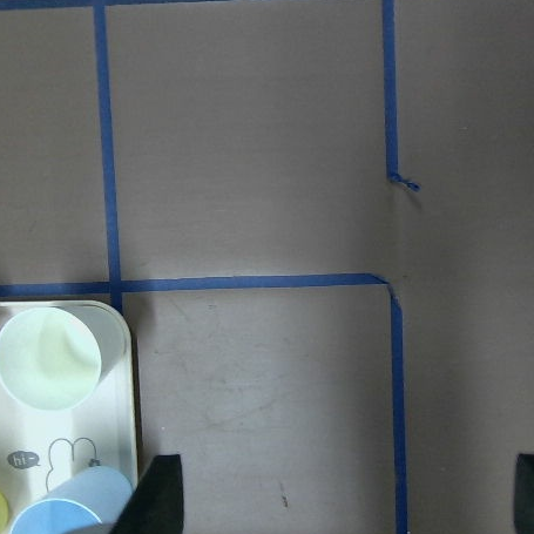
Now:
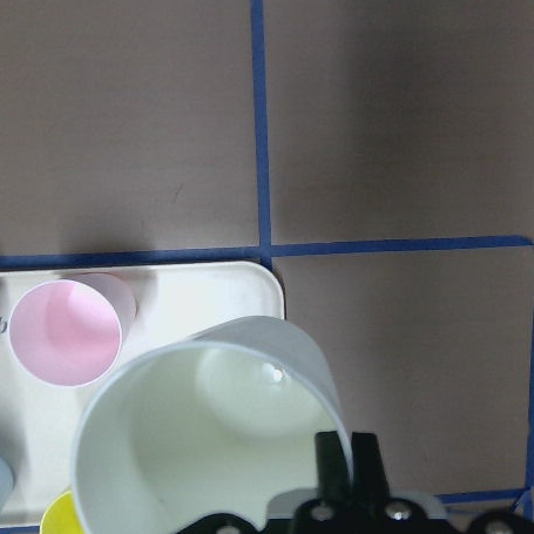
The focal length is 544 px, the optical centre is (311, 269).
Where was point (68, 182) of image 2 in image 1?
out of view
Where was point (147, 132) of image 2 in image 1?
[3, 173]
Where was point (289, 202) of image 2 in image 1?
[138, 239]
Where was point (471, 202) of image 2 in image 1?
[319, 239]
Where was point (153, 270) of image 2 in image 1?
[3, 306]
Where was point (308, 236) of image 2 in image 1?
[157, 273]
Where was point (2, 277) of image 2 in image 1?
out of view
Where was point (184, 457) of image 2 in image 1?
out of view
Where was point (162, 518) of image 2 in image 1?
out of view
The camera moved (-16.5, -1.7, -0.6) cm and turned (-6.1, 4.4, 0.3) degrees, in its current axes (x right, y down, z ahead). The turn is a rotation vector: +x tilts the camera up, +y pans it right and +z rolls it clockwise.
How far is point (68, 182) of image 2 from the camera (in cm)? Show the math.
In image 1: out of view, so can't triangulate
Estimated depth ≈ 43.7 cm
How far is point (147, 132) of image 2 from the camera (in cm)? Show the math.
In image 1: (3, 173)
Lens distortion: small
With the camera's turn undone = (3, 173) rotated by (6.1, -4.4, -0.3) degrees = (-65, 107)
Parallax in x = -65 - 147 = -212 px
Pixels from centre = -65 - 311 = -376 px
Depth = (focal length · move right - pixels from centre · move ahead) / parallax = (544 · (-16.5) - (-376) · (-0.6)) / (-212) = (-8976 - 225.6) / (-212) = -9201.6 / (-212) = 43.4 cm
